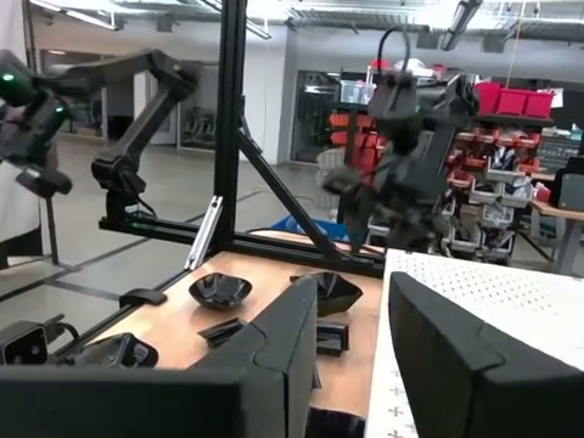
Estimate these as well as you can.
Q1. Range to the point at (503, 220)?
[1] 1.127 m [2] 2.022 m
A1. [2]

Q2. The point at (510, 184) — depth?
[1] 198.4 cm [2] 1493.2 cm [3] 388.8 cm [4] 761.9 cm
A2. [1]

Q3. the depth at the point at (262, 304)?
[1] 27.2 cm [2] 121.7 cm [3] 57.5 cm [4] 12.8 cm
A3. [3]

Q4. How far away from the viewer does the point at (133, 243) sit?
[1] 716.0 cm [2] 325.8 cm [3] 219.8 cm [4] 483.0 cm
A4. [2]

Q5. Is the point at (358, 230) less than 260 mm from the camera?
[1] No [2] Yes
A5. [1]

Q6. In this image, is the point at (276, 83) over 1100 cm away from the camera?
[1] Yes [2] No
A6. [2]

